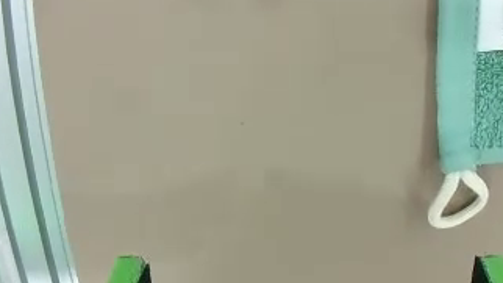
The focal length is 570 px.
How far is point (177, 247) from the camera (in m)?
0.247
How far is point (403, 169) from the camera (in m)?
0.236
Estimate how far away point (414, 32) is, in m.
0.215
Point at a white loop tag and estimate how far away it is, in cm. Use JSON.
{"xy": [461, 177], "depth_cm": 23.4}
